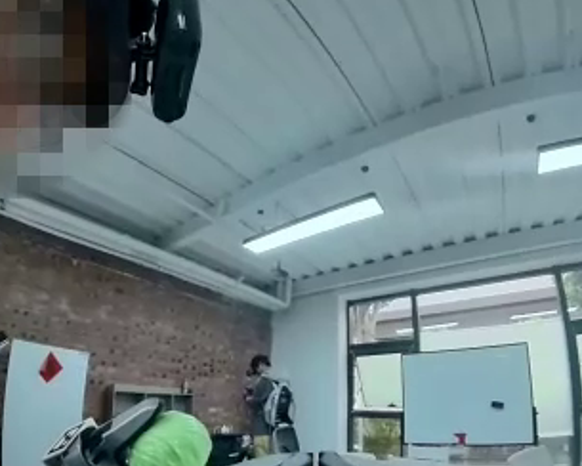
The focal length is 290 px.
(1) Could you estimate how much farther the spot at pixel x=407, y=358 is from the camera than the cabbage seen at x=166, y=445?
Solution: Looks like 2.21 meters.
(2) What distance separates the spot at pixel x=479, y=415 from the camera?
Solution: 1.81 meters or so.
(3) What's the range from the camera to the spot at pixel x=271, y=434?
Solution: About 2.34 meters.
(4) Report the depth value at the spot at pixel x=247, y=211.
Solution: I'd estimate 2.33 meters.
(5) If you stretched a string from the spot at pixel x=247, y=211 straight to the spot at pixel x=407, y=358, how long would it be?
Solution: 2.00 meters or so.
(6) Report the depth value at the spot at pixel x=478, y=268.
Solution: Looks like 2.75 meters.
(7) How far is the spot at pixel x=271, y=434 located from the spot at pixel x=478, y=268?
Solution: My estimate is 2.80 meters.
